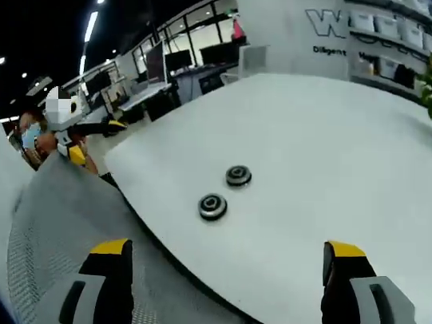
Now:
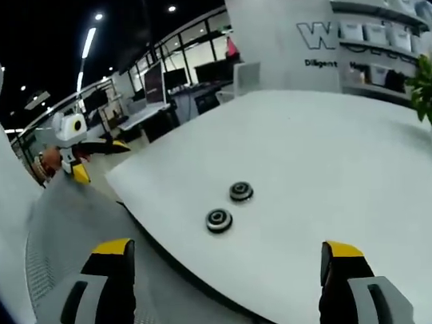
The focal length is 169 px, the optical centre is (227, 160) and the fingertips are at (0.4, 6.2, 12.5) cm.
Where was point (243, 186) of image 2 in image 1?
[241, 170]
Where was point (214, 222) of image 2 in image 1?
[207, 208]
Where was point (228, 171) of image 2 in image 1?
[226, 154]
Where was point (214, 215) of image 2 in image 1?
[207, 200]
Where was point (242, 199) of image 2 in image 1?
[239, 184]
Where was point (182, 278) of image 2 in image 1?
[172, 269]
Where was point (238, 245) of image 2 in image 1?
[232, 235]
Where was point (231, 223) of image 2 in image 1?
[225, 210]
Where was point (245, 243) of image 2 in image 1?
[240, 233]
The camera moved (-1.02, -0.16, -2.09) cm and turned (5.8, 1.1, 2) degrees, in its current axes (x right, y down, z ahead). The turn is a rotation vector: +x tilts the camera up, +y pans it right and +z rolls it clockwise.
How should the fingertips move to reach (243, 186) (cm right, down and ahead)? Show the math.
In image 1: (241, 170)
Lens distortion: small
Without the rotation = (241, 170) rotated by (-5.8, -1.1, -2) degrees = (239, 187)
Shift in x = 239 - 243 = -4 px, too small to triangulate
Estimated depth ≈ 30.7 cm
Right of the camera = (x - centre x) · depth / focal length = (243 - 227) · 30.7 / 169 = 2.9 cm
Down from the camera = (y - centre y) · depth / focal length = (186 - 160) · 30.7 / 169 = 4.7 cm
Offset = (right, down, depth) - fingertips = (2.9, 4.7, 30.7) - (0.4, 6.2, 12.5) = (2.5, -1.5, 18.2) cm
Would closing now pinch that exact spot? no
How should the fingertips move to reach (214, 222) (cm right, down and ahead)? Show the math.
In image 1: (207, 208)
Lens distortion: small
Without the rotation = (207, 208) rotated by (-5.8, -1.1, -2) degrees = (205, 228)
Shift in x = 205 - 214 = -9 px, too small to triangulate
Estimated depth ≈ 25.1 cm
Right of the camera ≈ -2.1 cm
Down from the camera ≈ 9.6 cm
Offset = (right, down, depth) - fingertips = (-2.1, 9.6, 25.1) - (0.4, 6.2, 12.5) = (-2.5, 3.4, 12.6) cm
Would closing now pinch that exact spot? no
